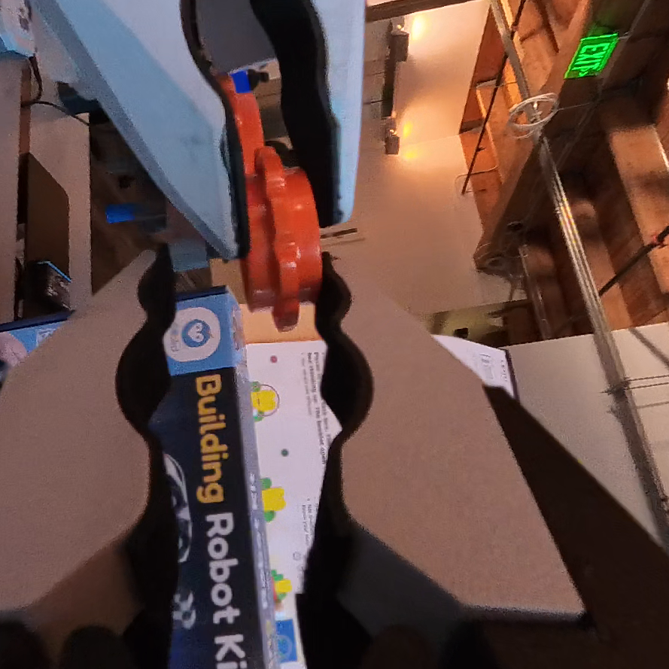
> Depth reading at the point at (x=339, y=341)?
10.5 cm
> Which lies at a shorter distance from the camera: the point at (x=484, y=462) or the point at (x=253, y=65)?
the point at (x=484, y=462)
> how far away is the point at (x=283, y=433) from the camera in this shot
55.2 cm
> Can you tell how far the point at (x=33, y=55) is from the camera?
63.6 cm
